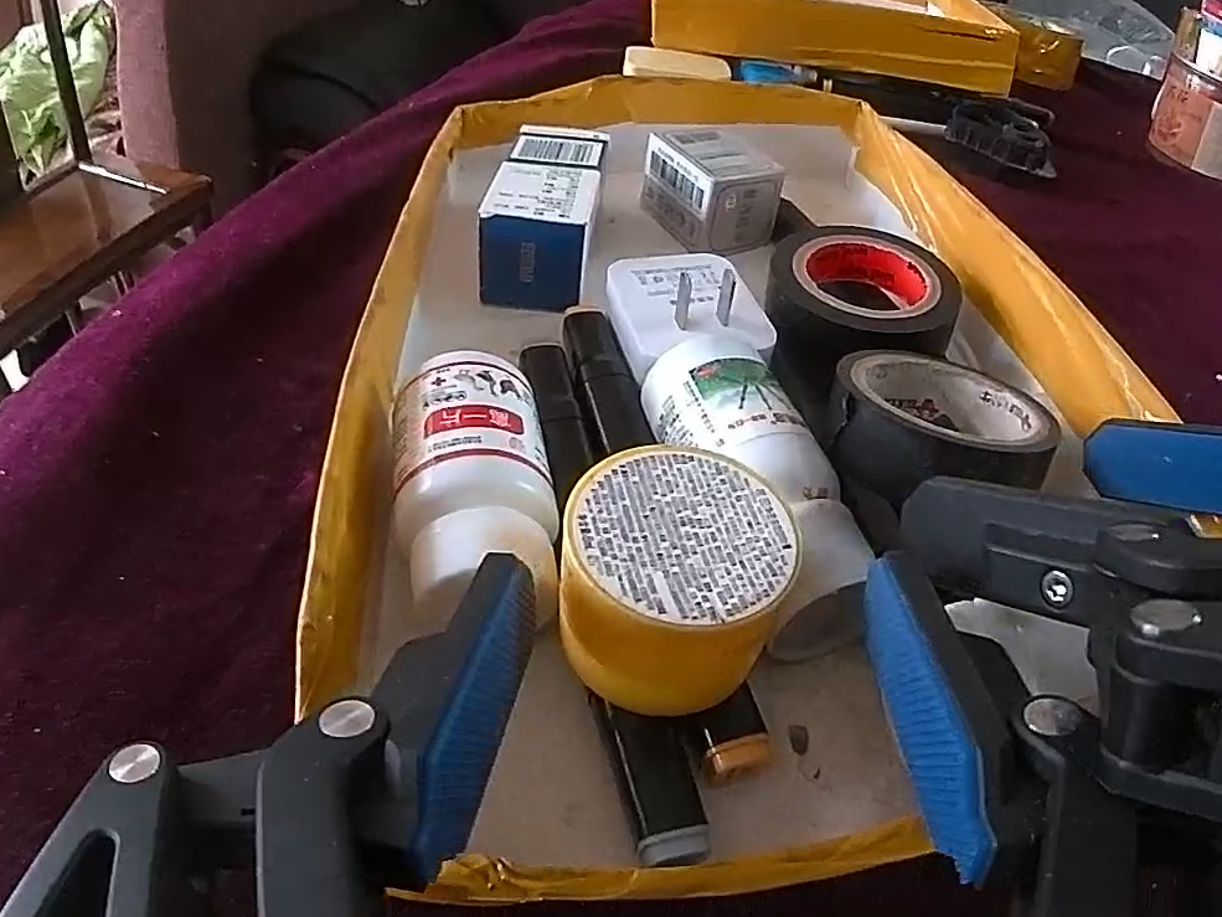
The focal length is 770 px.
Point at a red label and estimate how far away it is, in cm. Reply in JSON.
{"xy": [442, 421], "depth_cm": 15.7}
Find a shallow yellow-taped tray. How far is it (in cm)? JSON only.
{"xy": [829, 813], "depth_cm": 13.2}
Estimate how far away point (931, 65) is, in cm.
43.0
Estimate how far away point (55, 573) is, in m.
0.14
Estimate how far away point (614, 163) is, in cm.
32.6
